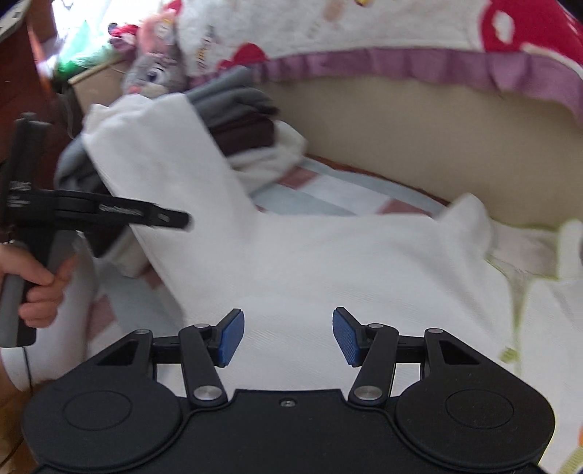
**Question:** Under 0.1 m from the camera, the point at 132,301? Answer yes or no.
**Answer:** no

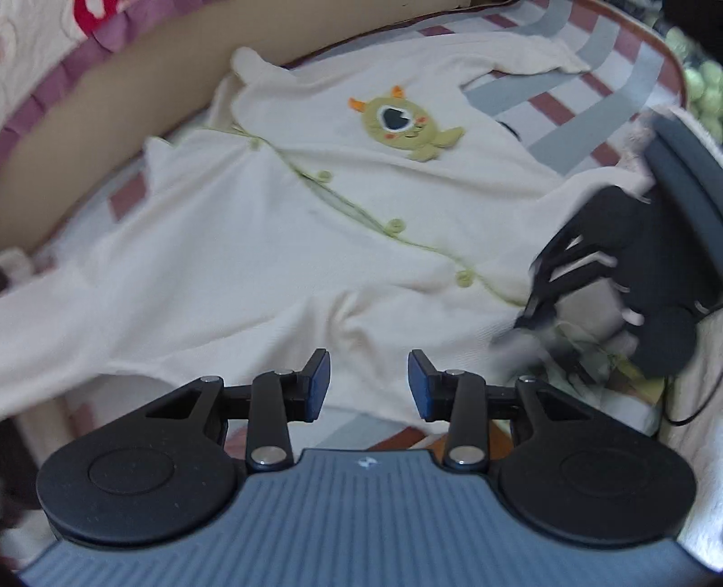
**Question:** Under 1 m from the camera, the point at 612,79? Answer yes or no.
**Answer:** yes

